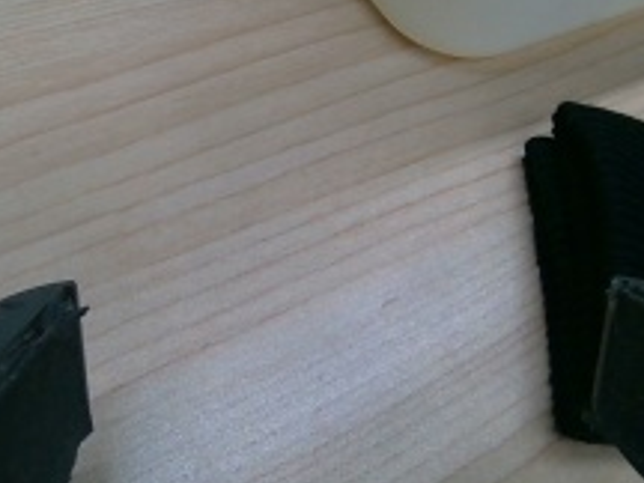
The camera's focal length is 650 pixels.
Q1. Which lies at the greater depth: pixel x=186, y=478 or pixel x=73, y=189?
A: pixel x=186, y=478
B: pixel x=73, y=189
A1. B

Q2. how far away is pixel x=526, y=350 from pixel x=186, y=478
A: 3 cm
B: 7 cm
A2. B

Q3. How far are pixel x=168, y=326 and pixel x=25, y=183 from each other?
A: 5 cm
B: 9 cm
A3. A

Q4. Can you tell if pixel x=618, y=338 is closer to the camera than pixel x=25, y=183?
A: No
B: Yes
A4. B

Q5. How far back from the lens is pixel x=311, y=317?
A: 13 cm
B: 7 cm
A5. A

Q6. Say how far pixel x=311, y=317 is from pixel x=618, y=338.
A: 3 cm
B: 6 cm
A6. B

